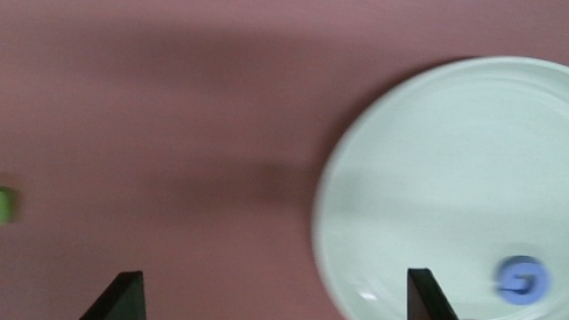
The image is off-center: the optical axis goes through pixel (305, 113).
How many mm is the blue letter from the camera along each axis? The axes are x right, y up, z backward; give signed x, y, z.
(134, -103, -275)

